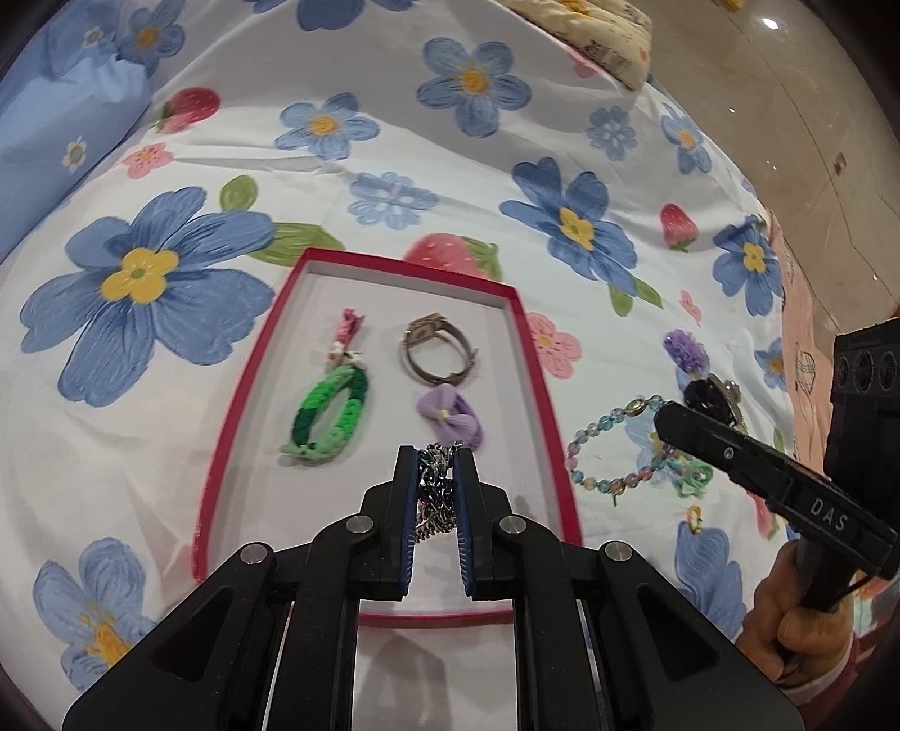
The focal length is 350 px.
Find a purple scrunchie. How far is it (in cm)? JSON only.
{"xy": [442, 404], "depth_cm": 24.0}
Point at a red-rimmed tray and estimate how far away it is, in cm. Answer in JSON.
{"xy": [257, 496], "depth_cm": 17.2}
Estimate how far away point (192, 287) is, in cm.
24.1
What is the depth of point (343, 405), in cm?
22.5
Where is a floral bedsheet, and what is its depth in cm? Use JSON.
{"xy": [436, 132], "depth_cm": 43.3}
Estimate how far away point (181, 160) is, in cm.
30.9
